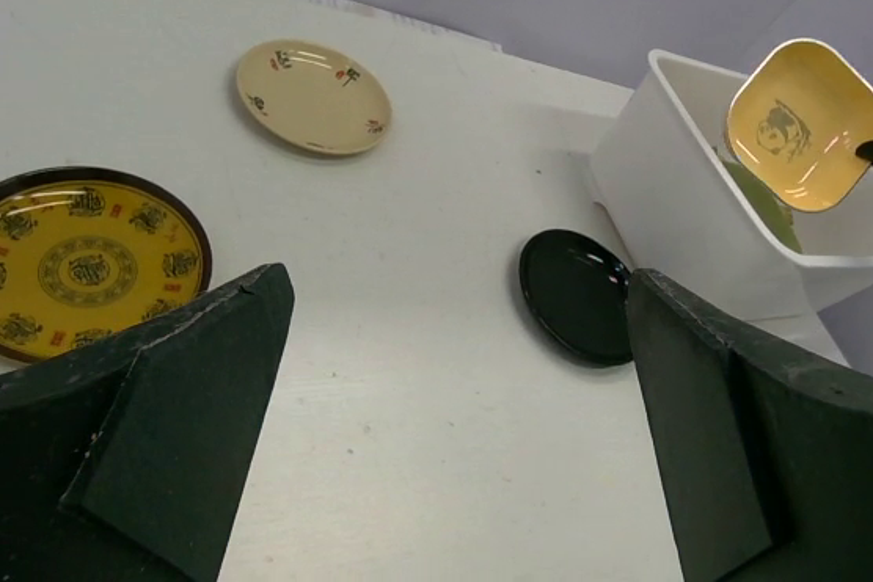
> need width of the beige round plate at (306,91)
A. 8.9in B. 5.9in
B.
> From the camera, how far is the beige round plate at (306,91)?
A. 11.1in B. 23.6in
B.
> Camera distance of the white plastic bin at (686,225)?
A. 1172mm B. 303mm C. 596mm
C.
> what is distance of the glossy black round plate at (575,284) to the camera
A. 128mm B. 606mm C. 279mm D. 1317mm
B.
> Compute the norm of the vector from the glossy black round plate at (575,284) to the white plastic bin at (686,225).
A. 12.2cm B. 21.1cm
A.
